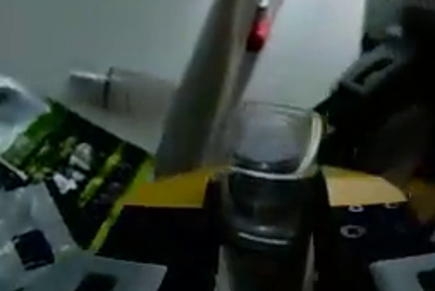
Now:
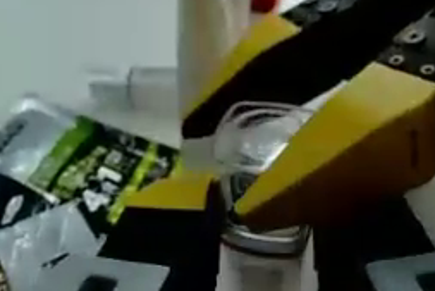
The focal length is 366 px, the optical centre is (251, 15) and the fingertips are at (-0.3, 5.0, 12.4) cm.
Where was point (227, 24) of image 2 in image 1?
[231, 63]
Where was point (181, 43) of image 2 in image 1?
[189, 72]
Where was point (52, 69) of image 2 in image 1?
[30, 52]
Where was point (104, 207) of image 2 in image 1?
[73, 192]
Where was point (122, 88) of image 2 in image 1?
[101, 86]
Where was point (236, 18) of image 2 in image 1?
[237, 57]
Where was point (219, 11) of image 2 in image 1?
[229, 53]
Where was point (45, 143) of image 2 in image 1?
[20, 123]
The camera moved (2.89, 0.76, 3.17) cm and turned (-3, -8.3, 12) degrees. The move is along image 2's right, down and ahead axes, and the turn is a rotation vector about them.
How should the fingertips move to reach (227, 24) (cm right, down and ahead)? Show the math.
Match in image 1: (231, 63)
Lens distortion: small
Without the rotation = (231, 63) rotated by (3, 8.3, -12) degrees = (292, 41)
Shift in x = 292 - 227 = 65 px
Pixels from centre = 292 - 251 = 41 px
Depth = (focal length · move right - pixels from centre · move ahead) / shift = (366 · 2.89 - 41 · 3.17) / 65 = (1057.74 - 129.97) / 65 = 927.77 / 65 = 14.3 cm
Right of the camera = (x - centre x) · depth / focal length = (227 - 251) · 14.3 / 366 = -0.9 cm
Down from the camera = (y - centre y) · depth / focal length = (24 - 15) · 14.3 / 366 = 0.4 cm
From the fingertips = (right, down, depth) - fingertips = (-0.9, 0.4, 14.3) - (-0.3, 5.0, 12.4) = (-0.6, -4.6, 1.9) cm
If I closed now, would that point be between the fingertips? no
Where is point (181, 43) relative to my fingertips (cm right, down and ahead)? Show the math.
Match in image 1: (189, 72)
Lens distortion: small
Without the rotation = (189, 72) rotated by (3, 8.3, -12) degrees = (253, 58)
Shift in x = 253 - 181 = 72 px
Pixels from centre = 253 - 251 = 2 px
Depth = (focal length · move right - pixels from centre · move ahead) / shift = (366 · 2.89 - 2 · 3.17) / 72 = (1057.74 - 6.34) / 72 = 1051.4 / 72 = 14.6 cm
Right of the camera = (x - centre x) · depth / focal length = (181 - 251) · 14.6 / 366 = -2.8 cm
Down from the camera = (y - centre y) · depth / focal length = (43 - 15) · 14.6 / 366 = 1.1 cm
From the fingertips = (right, down, depth) - fingertips = (-2.8, 1.1, 14.6) - (-0.3, 5.0, 12.4) = (-2.5, -3.9, 2.2) cm
If I closed now, would that point be between the fingertips? no
